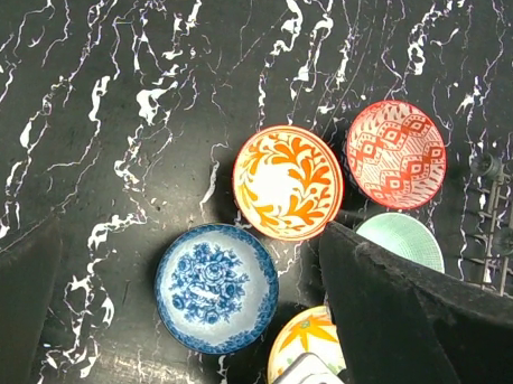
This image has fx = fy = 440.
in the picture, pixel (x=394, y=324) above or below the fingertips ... below
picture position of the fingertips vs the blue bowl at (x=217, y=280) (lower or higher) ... higher
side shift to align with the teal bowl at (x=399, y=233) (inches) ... right by 9
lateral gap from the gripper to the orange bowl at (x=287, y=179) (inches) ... right by 4
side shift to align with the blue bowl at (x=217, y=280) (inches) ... right by 1
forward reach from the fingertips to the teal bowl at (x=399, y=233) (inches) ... 7
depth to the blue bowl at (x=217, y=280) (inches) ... 18
